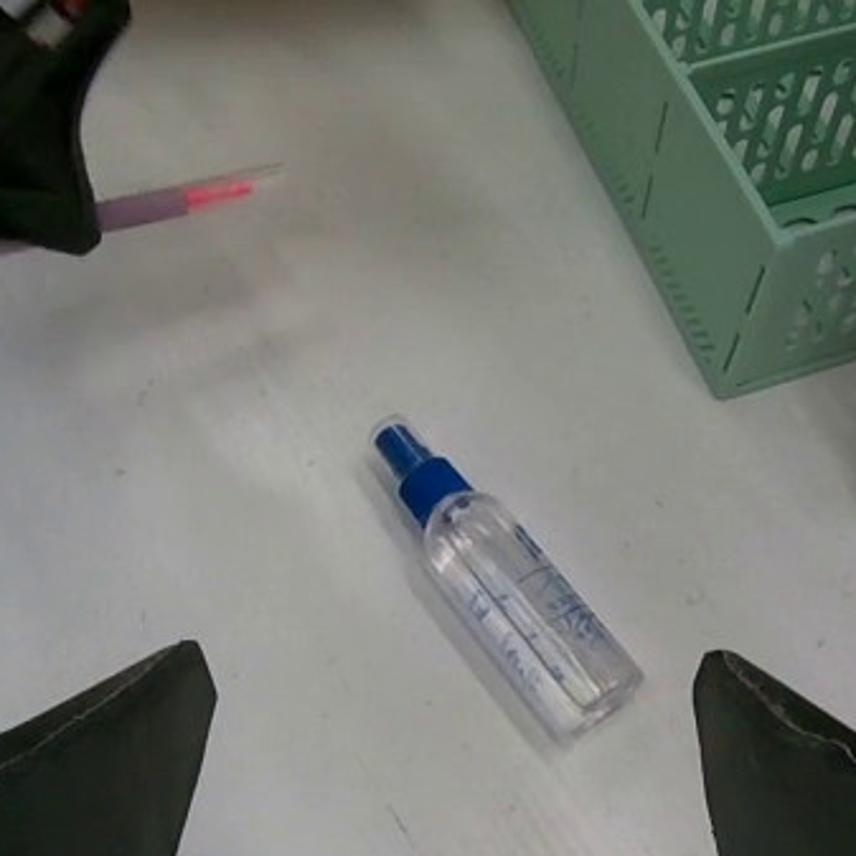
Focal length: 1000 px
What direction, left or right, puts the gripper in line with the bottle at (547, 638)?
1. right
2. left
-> 1.
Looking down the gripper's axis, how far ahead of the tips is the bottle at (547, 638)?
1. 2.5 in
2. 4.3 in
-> 2.
